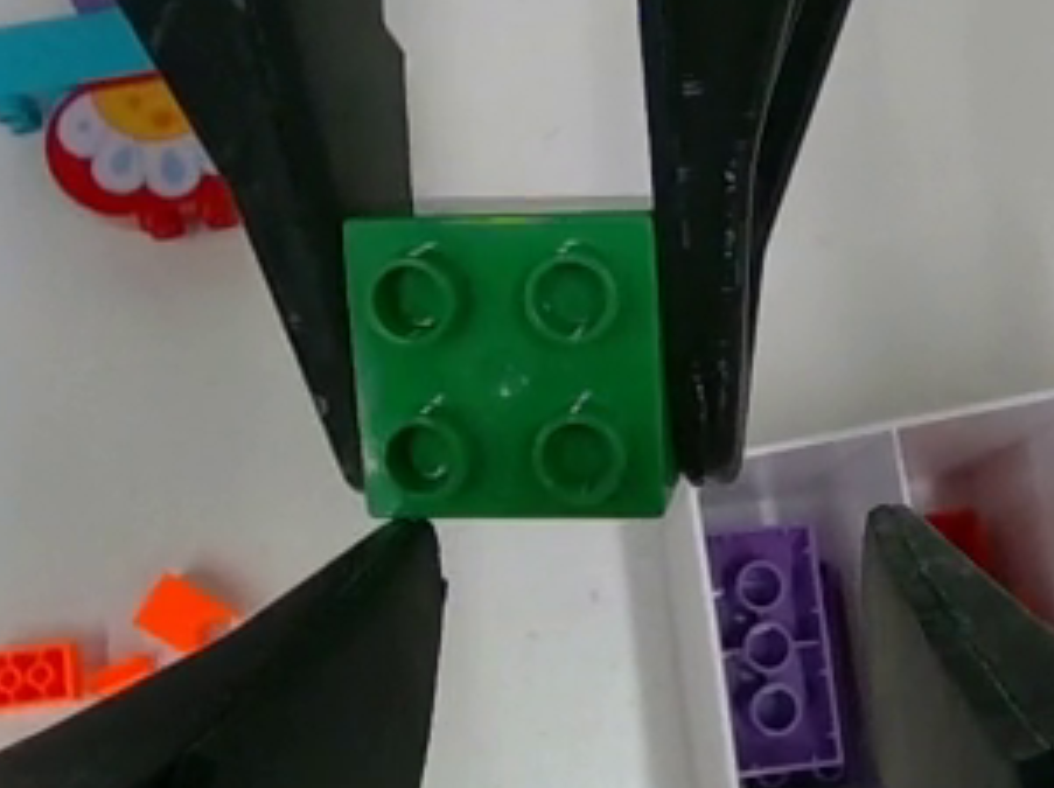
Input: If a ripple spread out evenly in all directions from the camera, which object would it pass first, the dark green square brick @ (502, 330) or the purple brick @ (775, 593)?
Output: the dark green square brick
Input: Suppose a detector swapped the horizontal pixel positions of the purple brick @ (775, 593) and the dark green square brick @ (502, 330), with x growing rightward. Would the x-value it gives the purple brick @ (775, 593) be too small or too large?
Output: too small
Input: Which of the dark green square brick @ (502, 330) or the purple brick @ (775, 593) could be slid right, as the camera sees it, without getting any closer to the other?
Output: the purple brick
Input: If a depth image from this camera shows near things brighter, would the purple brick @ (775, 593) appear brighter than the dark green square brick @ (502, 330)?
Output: no
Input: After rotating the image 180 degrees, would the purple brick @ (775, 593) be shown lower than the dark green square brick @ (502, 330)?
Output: no
